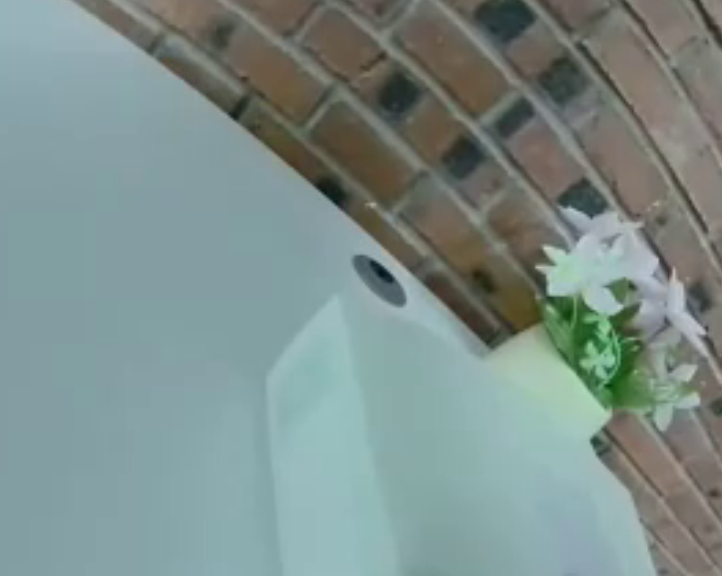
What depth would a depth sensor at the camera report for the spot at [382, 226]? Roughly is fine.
45 cm
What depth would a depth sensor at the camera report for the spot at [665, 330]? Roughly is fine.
29 cm
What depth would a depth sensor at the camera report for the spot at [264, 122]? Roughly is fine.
44 cm
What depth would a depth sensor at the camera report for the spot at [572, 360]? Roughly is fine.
30 cm
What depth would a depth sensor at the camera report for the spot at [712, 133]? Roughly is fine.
33 cm
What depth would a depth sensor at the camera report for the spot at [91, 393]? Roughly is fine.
14 cm
